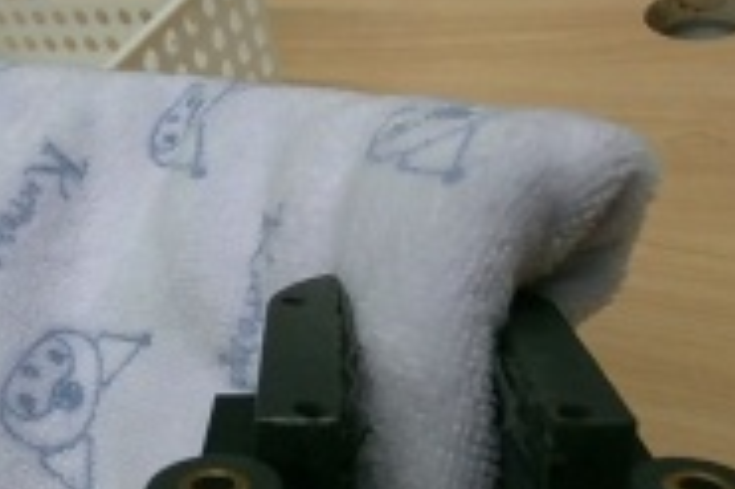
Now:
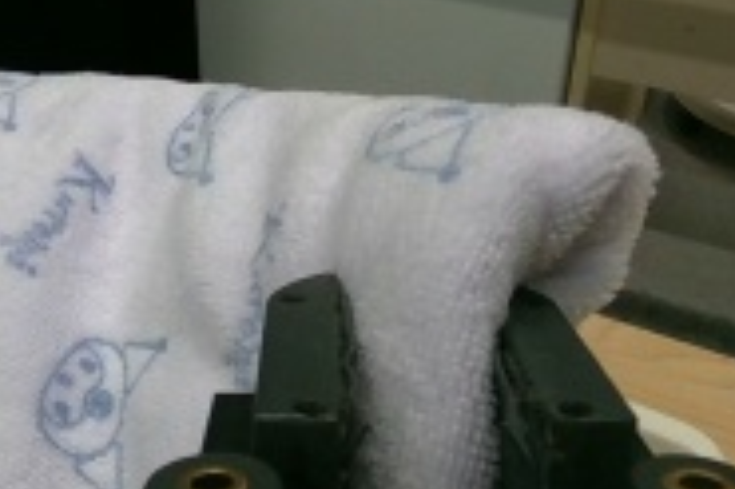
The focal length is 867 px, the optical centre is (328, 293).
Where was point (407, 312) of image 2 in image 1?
moved
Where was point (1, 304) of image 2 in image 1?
moved
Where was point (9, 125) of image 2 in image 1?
moved
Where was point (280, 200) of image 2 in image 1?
moved
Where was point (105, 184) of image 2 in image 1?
moved
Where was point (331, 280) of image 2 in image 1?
moved
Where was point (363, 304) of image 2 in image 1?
moved
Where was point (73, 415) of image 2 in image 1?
moved
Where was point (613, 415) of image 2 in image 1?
on the gripper
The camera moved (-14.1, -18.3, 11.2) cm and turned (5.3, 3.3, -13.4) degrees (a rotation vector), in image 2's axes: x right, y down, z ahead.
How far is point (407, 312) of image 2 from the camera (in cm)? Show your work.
In image 1: it moved, so can't triangulate
Depth by eye ≈ 9.4 cm
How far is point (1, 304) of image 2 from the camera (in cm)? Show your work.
In image 1: it moved, so can't triangulate
Depth by eye ≈ 13.2 cm
